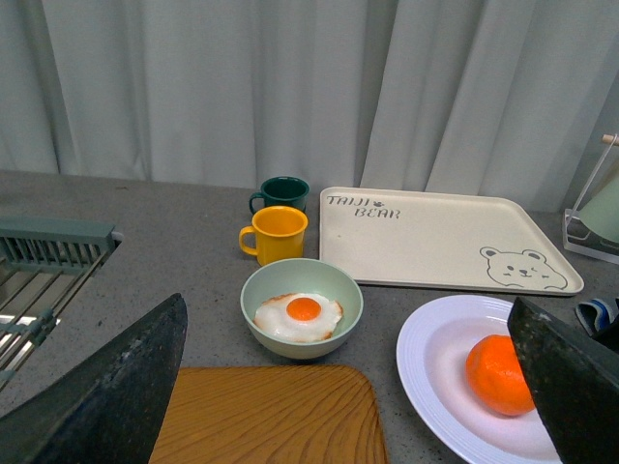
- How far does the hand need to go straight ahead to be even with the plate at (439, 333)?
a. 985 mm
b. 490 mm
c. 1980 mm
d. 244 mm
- d
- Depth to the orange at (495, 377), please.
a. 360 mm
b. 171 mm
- a
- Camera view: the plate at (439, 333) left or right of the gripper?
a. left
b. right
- b
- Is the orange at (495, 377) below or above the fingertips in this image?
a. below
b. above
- a
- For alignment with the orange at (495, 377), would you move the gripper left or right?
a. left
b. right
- b
